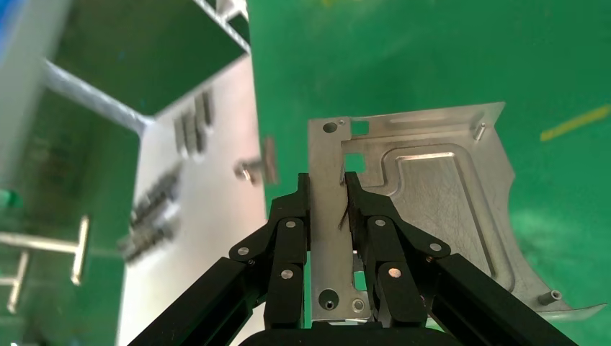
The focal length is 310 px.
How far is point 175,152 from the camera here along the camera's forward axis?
66.9 cm

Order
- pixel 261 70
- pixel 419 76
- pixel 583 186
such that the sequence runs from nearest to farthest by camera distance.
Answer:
1. pixel 583 186
2. pixel 419 76
3. pixel 261 70

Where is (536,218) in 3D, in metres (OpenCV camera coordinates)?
(0.184, 0.033, 0.249)

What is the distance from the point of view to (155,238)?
593 mm

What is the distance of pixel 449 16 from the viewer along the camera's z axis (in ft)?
1.158

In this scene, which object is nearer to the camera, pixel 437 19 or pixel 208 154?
pixel 437 19

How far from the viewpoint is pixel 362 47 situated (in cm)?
40.0

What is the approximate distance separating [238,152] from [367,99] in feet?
0.947

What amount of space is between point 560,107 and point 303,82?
0.285 metres

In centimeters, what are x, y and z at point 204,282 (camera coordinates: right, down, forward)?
(-3.1, 3.2, 9.5)

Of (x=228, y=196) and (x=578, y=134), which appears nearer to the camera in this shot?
(x=578, y=134)

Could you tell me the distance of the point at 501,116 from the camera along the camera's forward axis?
288 millimetres

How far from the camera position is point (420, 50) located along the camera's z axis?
356 millimetres

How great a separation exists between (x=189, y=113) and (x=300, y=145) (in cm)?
40.3

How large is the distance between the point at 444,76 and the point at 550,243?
18.8 centimetres

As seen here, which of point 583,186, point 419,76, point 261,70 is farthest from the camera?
point 261,70

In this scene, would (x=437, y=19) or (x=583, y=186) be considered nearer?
(x=583, y=186)

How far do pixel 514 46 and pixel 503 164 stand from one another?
0.602 feet

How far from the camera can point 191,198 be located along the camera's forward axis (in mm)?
588

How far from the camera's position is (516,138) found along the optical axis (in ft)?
0.903

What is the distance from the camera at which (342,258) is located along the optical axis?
0.477 ft

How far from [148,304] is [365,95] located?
0.512 metres

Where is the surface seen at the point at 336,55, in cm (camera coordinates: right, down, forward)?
(4.1, -16.2, 41.8)
